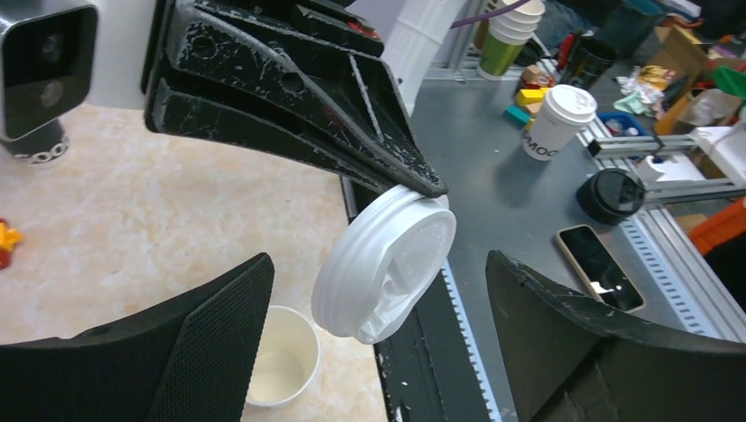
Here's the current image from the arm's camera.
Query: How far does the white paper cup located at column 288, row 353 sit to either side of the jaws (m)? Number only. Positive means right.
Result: -0.106
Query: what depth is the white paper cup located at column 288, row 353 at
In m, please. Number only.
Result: 0.446
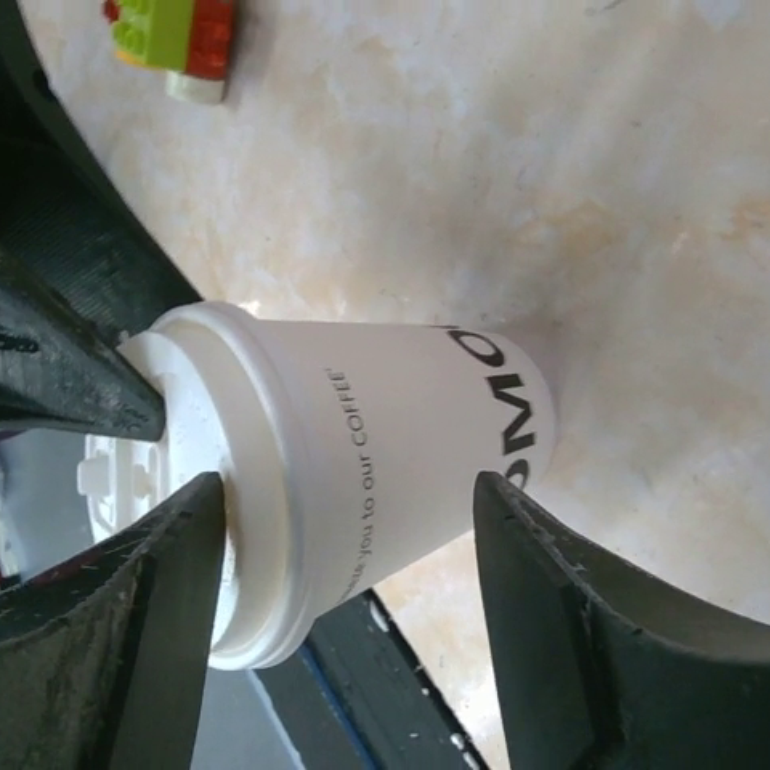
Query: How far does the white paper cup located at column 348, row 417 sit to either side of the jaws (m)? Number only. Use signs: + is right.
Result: -0.001
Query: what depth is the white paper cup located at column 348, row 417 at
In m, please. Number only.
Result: 0.155
